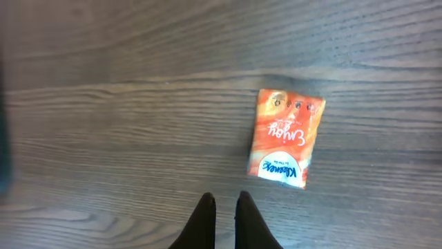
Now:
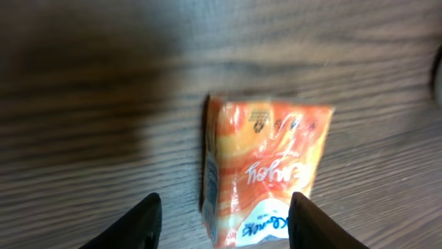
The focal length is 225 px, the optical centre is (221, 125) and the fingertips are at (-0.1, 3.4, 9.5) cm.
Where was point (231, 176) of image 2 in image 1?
[259, 126]
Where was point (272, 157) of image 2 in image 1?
[285, 122]
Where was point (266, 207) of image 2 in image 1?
[281, 157]
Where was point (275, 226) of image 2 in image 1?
[287, 175]
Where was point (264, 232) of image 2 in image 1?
[279, 175]
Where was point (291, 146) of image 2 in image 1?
[296, 117]
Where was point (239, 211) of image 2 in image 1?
[262, 150]
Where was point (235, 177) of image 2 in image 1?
[261, 127]
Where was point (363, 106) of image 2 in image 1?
[383, 116]
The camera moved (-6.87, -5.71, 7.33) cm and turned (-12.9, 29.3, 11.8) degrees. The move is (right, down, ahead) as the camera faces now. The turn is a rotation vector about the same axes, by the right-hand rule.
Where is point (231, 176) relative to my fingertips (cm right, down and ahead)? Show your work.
In image 1: (259, 126)
Lens distortion: small
Without the rotation = (259, 126) rotated by (12.9, -29.3, -11.8) degrees = (134, 77)
Shift in y = 77 − 176 = -99 px
Pixels from centre = 77 − 125 = -48 px
Depth = (focal length × move down − pixels from centre × move ahead) / shift = (225 × (-5.71) − (-48) × 7.33) / (-99) = (-1284.75 − (-351.84)) / (-99) = -932.91 / (-99) = 9.4 cm
Right of the camera = (x − centre x) × depth / focal length = (231 − 221) × 9.4 / 225 = 0.4 cm
Down from the camera = (y − centre y) × depth / focal length = (176 − 125) × 9.4 / 225 = 2.1 cm
From the fingertips = (right, down, depth) − fingertips = (0.4, 2.1, 9.4) − (-0.1, 3.4, 9.5) = (0.5, -1.3, -0.1) cm
Between the fingers? maybe
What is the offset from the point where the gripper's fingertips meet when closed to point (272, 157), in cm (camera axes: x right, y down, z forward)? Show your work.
In image 1: (285, 122)
Lens distortion: small
Without the rotation = (285, 122) rotated by (12.9, -29.3, -11.8) degrees = (160, 69)
Shift in x = 160 − 272 = -112 px
Pixels from centre = 160 − 221 = -61 px
Depth = (focal length × move right − pixels from centre × move ahead) / shift = (225 × (-6.87) − (-61) × 7.33) / (-112) = (-1545.75 − (-447.13)) / (-112) = -1098.62 / (-112) = 9.8 cm
Right of the camera = (x − centre x) × depth / focal length = (272 − 221) × 9.8 / 225 = 2.2 cm
Down from the camera = (y − centre y) × depth / focal length = (157 − 125) × 9.8 / 225 = 1.4 cm
From the fingertips = (right, down, depth) − fingertips = (2.2, 1.4, 9.8) − (-0.1, 3.4, 9.5) = (2.3, -2.0, 0.3) cm
Between the fingers? maybe
